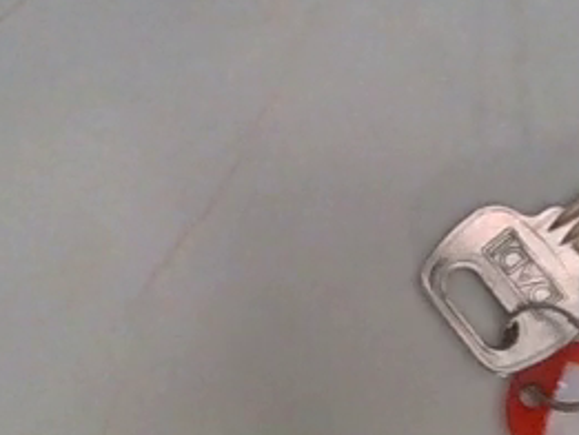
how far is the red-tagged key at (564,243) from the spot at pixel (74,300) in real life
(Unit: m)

0.079 m

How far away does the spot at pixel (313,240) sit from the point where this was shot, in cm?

14.0 cm

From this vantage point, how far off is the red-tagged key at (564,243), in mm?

138 mm

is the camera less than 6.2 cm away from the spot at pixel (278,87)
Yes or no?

No

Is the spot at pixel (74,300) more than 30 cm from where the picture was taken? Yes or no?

No

